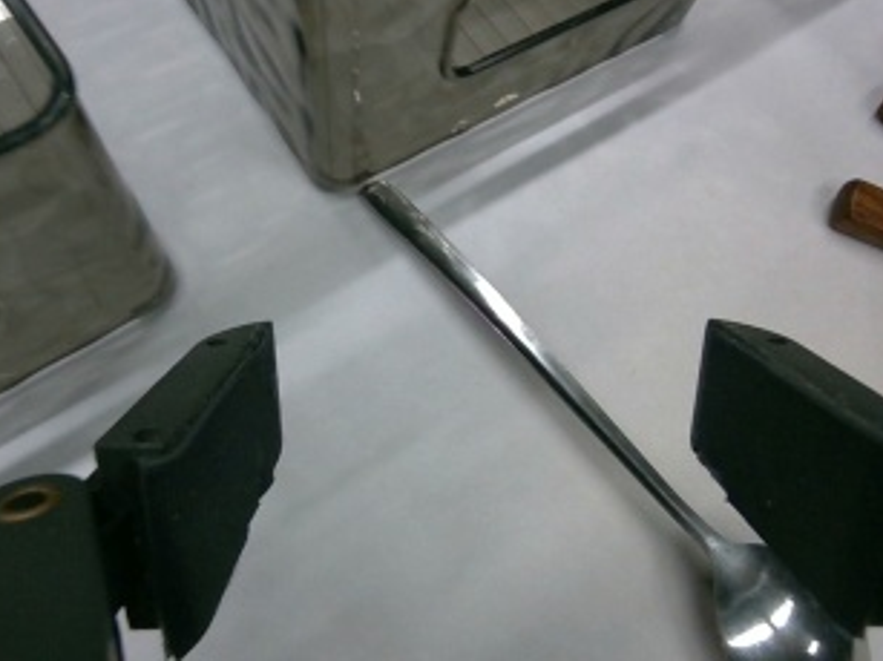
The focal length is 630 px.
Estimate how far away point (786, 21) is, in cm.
23.1
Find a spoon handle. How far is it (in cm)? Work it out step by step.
Pixel: (404, 216)
Opposite edges: (372, 183), (717, 541)
Size in pixels = √((717 − 372)² + (541 − 183)²) = 497 px
Physical size ≈ 13.4 cm
Distance = focal length × physical size ÷ size in pixels = 630 × 13.4 ÷ 497 = 17.0 cm
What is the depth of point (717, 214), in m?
0.197
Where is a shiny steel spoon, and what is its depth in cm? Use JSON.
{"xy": [778, 625], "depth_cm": 15.0}
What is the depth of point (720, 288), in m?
0.187
